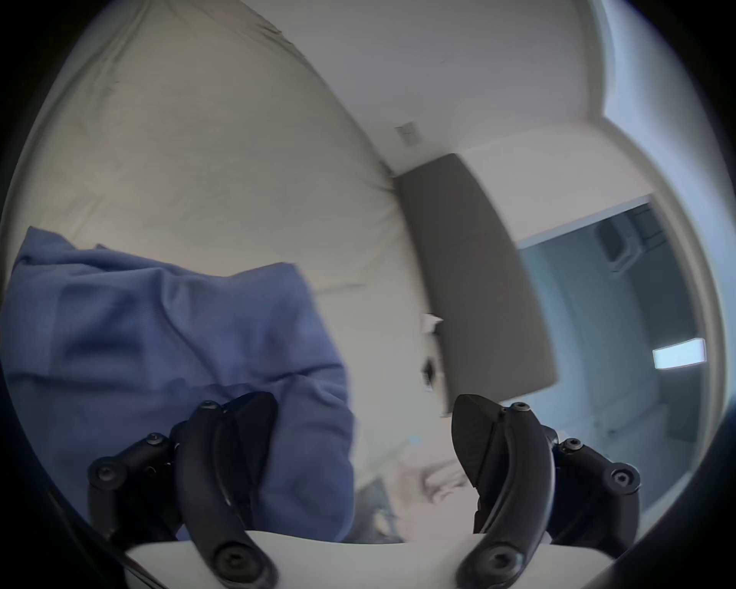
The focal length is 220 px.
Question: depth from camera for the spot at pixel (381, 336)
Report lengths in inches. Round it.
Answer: 20

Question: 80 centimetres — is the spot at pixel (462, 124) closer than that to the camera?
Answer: no

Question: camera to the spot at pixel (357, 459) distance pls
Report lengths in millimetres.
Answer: 270

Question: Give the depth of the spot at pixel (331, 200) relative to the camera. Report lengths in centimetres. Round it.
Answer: 46

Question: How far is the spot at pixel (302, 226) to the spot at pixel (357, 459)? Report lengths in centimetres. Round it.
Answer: 37

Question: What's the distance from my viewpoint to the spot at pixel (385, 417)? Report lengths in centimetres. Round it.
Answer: 39

